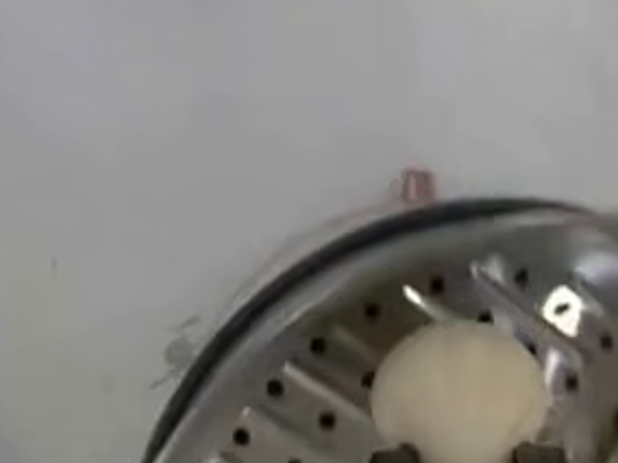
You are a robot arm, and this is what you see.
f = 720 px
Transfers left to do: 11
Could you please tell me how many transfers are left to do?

11 transfers

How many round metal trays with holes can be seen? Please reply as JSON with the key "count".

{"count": 1}

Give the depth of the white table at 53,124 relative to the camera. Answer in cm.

The camera is 41.0 cm from the white table at 53,124.

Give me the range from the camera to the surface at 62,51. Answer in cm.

40.8 cm or so.

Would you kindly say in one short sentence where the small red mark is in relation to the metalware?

The small red mark is next to the rim of the metal tray.

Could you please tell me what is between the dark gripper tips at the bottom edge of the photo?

A pale, round bun-like item

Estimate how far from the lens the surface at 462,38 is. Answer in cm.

That's 42.6 cm.

